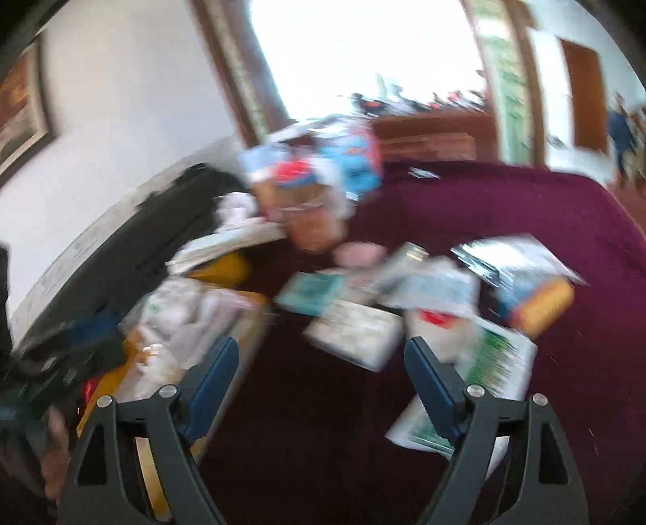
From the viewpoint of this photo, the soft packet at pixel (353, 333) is 218 mm away.
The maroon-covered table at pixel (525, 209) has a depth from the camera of 313 mm.
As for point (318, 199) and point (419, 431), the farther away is point (318, 199).
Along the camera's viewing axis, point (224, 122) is 1408 mm out.
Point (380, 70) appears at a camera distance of 957 mm.
